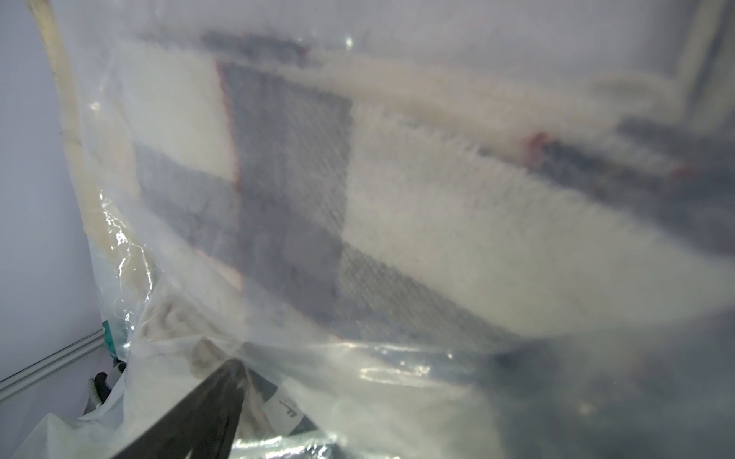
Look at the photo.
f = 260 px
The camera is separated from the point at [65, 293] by 0.463 meters.
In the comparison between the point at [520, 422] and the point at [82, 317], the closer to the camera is the point at [520, 422].
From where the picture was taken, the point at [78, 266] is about 0.441 meters away.
